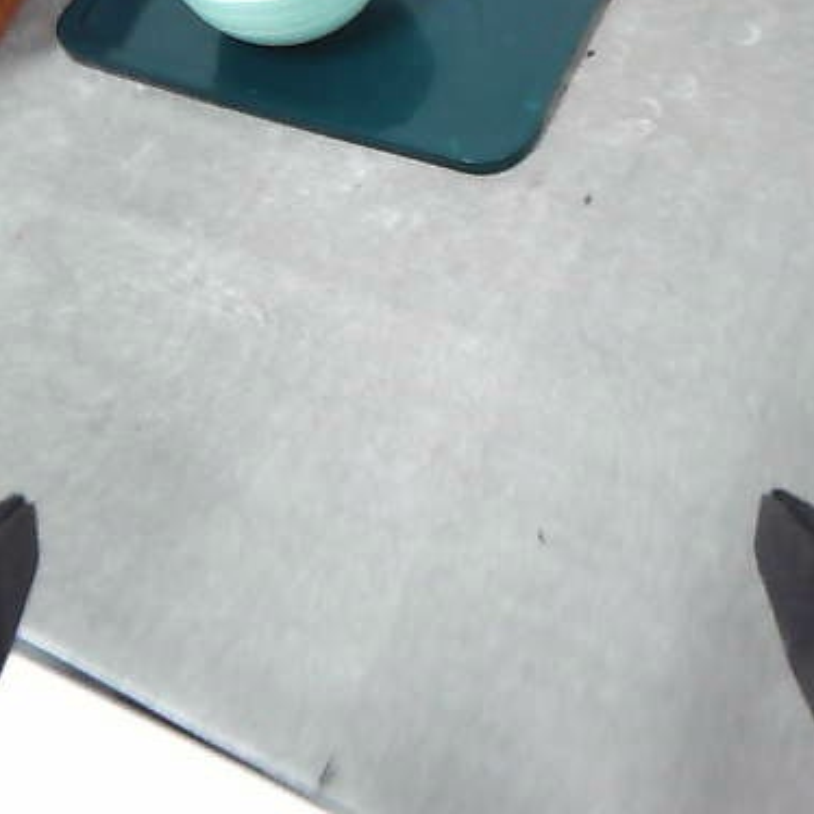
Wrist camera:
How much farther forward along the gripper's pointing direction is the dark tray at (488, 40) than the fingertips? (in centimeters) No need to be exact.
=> Approx. 38 centimeters.
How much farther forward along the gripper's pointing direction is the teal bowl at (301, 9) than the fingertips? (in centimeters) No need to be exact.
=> Approx. 35 centimeters.
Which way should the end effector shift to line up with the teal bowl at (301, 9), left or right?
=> I'd say left.
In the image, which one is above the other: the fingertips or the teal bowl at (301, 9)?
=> The teal bowl at (301, 9) appears above the fingertips in the image.
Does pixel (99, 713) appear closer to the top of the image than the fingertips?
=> No.
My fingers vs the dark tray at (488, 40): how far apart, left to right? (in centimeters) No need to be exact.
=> My estimate is 4 centimeters to the right.
